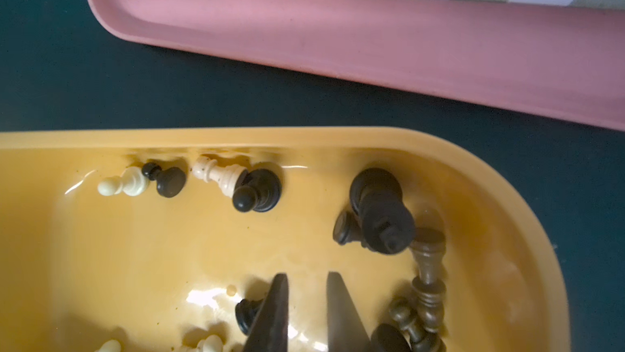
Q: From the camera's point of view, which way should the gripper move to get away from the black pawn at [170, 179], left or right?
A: right
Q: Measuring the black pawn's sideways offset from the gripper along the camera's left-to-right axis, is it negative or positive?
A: negative
